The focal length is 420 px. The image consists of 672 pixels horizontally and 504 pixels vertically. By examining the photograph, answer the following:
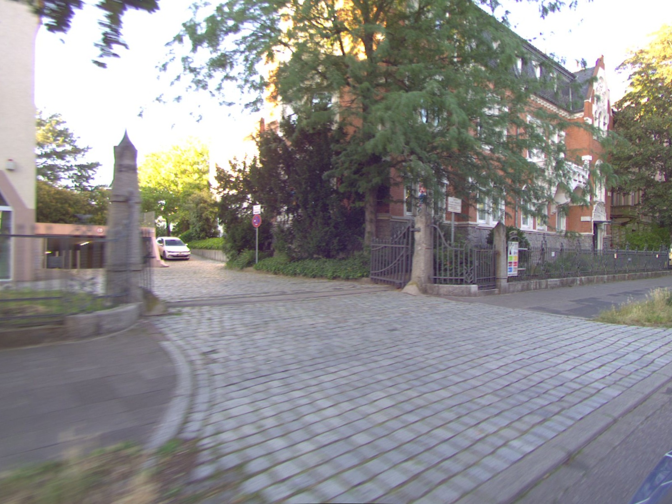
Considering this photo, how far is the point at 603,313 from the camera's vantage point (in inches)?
351

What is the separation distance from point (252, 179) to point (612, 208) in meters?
28.5

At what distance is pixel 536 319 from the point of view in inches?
308

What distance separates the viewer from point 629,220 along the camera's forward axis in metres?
35.8

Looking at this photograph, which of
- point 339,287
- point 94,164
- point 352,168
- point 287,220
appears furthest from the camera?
point 94,164

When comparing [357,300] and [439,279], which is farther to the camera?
[439,279]

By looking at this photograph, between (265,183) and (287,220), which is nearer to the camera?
(265,183)

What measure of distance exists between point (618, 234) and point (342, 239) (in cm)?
3044

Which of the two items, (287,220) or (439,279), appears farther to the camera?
(287,220)

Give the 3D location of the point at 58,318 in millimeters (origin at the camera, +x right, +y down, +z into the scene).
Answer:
(-3523, 811, 5370)

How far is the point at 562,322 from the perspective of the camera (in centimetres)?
765

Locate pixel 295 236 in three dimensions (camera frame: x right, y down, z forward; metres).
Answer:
(-1.72, -0.62, 17.51)

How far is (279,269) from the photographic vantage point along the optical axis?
17412mm

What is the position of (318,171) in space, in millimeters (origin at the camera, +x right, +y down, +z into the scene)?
(-650, -2905, 15678)

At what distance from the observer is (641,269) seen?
20.5 m

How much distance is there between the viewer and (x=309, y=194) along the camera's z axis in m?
15.0

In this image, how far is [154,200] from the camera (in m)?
49.8

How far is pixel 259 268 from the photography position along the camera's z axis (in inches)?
741

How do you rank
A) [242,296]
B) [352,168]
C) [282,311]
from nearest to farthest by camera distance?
1. [282,311]
2. [242,296]
3. [352,168]

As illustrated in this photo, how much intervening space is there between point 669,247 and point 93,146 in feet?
168

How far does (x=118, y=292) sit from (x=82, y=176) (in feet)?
141

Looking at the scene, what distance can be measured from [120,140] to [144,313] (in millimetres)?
2670

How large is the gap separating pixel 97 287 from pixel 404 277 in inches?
310
